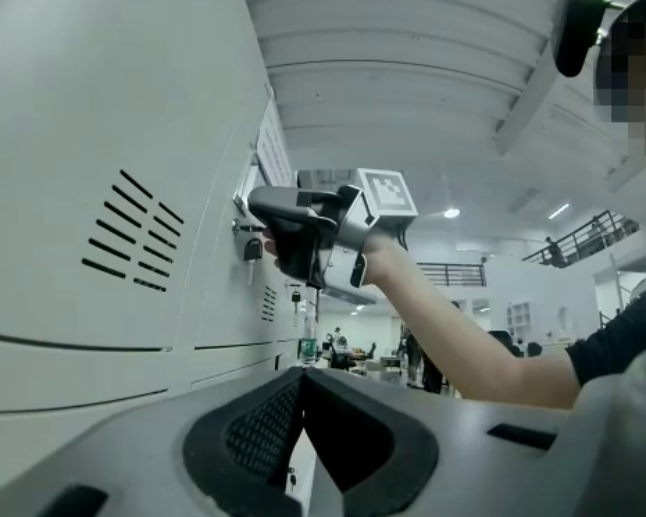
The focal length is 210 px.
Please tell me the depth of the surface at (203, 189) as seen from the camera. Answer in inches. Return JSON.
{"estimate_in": 6.6}
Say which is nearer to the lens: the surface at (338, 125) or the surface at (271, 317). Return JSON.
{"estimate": "surface at (271, 317)"}
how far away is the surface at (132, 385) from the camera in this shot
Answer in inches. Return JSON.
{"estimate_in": 3.4}
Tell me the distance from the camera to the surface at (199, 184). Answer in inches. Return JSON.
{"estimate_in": 6.3}
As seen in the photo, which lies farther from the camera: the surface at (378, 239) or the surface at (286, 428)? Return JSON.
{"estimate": "surface at (378, 239)"}
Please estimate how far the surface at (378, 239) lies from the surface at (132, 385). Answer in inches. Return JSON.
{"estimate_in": 9.4}
